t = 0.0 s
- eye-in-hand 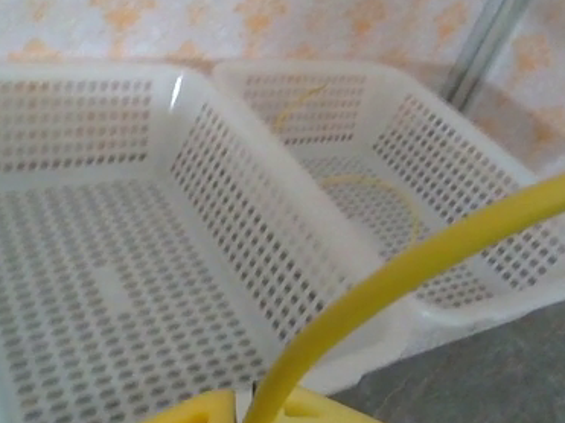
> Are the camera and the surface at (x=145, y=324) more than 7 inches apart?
Yes.
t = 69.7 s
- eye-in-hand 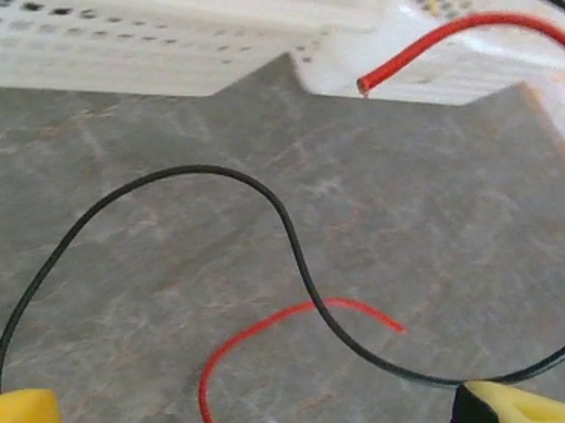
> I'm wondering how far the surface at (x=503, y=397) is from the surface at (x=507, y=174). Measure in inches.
18.3 inches.
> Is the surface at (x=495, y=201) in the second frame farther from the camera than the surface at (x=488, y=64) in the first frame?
No.
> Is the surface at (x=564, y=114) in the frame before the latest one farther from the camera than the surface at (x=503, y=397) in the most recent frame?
Yes.
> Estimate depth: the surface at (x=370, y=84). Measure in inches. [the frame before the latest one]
27.8 inches.
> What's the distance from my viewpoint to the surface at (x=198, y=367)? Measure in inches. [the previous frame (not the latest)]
16.7 inches.
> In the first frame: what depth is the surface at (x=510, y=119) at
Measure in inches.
31.4 inches.
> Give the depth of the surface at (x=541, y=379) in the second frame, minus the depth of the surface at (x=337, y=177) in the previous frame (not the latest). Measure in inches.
-11.0 inches.
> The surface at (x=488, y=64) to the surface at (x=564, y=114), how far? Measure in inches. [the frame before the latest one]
4.7 inches.
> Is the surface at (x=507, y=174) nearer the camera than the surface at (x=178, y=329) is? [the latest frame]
No.
